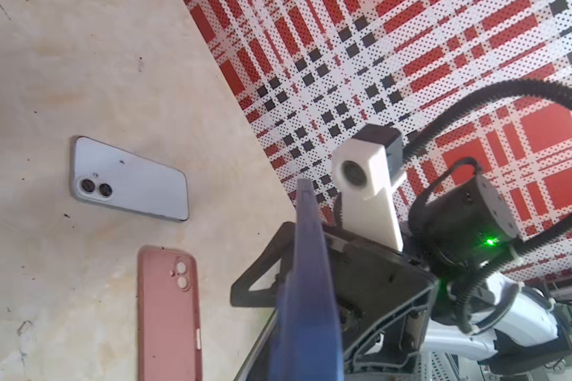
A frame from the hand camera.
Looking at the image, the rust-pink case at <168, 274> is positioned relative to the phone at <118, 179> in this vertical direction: down.
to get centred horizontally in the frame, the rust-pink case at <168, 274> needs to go right.
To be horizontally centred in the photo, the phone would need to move right.
